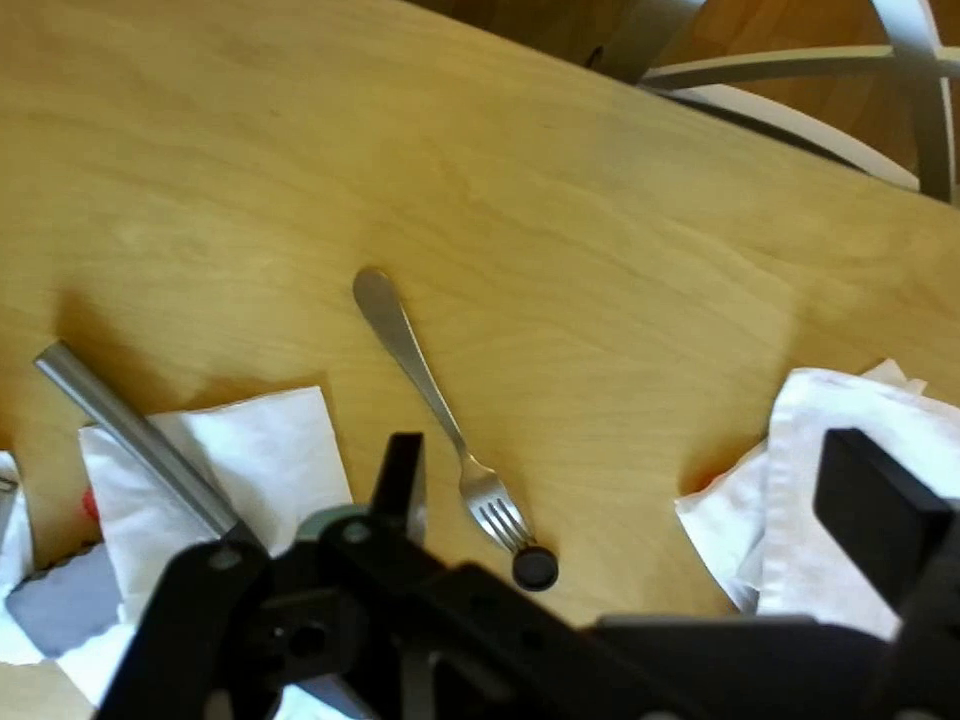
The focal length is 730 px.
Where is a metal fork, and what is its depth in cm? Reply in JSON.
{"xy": [481, 488], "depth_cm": 45.7}
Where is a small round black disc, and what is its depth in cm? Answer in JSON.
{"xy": [535, 566], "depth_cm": 48.8}
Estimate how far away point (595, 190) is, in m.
0.42
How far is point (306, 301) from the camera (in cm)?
44.2
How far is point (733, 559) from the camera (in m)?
0.48
